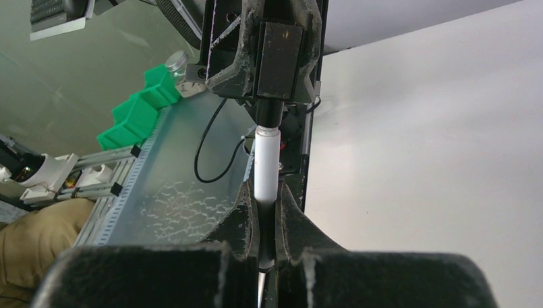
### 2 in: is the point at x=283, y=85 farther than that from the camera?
Yes.

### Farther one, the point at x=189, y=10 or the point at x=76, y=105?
The point at x=76, y=105.

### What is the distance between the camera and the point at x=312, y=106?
Roughly 24.0 in.

